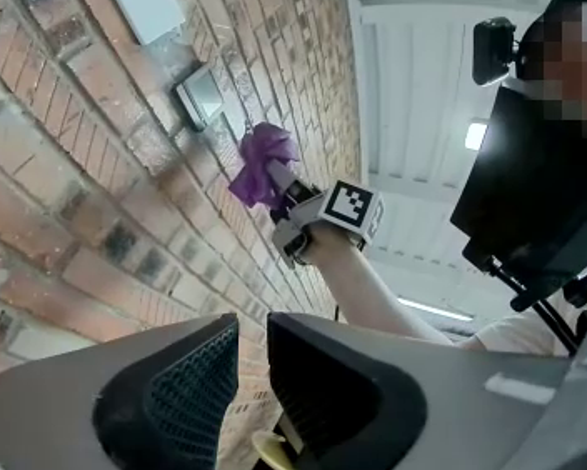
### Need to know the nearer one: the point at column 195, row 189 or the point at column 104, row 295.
point at column 104, row 295

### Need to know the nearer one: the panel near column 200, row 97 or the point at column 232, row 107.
panel near column 200, row 97

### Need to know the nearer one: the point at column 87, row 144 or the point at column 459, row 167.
point at column 87, row 144

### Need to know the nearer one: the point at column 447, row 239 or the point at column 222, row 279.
point at column 222, row 279

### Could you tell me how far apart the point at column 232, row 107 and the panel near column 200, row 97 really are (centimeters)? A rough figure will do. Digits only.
10

